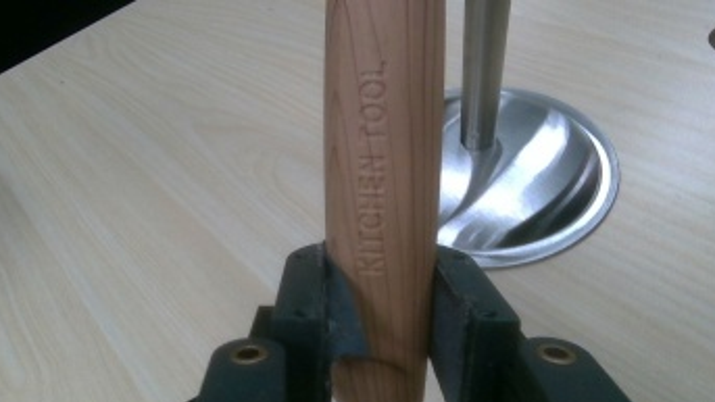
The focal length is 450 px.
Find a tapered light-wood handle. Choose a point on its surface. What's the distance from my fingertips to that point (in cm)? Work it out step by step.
Where the fingertips would meet: at (368, 276), depth ≈ 11.2 cm
Tapered light-wood handle: at (384, 57), depth ≈ 7.7 cm
Forward = object depth - fingertip depth = 7.7 - 11.2 = -3.5 cm
Right of the fingertips ≈ 0.0 cm
Down from the fingertips ≈ -3.9 cm
Total distance = sqrt(forward^2 + right^2 + down^2) = sqrt((-3.5)^2 + 0.0^2 + (-3.9)^2) = 5.2 cm
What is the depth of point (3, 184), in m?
0.349
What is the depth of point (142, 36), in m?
0.458
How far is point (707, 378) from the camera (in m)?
0.175
